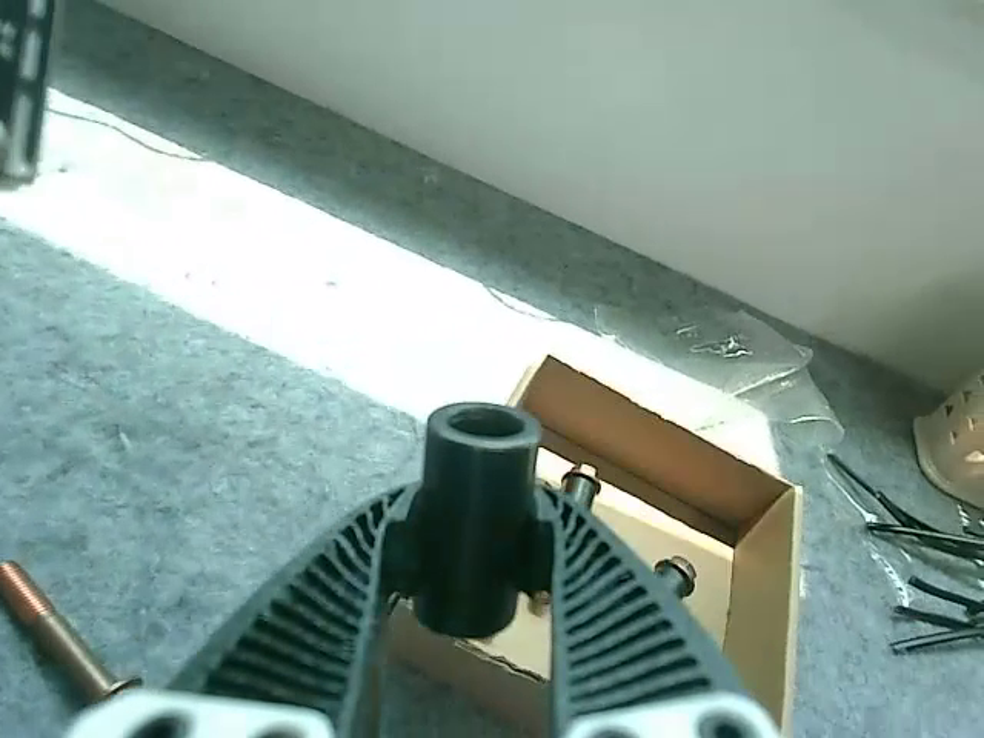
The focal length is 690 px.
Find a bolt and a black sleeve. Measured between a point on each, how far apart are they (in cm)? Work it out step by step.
Bolt: at (53, 632), depth ≈ 23.6 cm
Black sleeve: at (478, 515), depth ≈ 10.9 cm
Gap across the image ≈ 16.5 cm
Depth gap = 23.6 − 10.9 = 12.7 cm
Distance = √(gap across the image² + depth gap²) = √(16.5² + 12.7²) = 20.8 cm
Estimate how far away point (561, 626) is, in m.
0.089
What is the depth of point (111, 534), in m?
0.270
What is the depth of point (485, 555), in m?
0.111
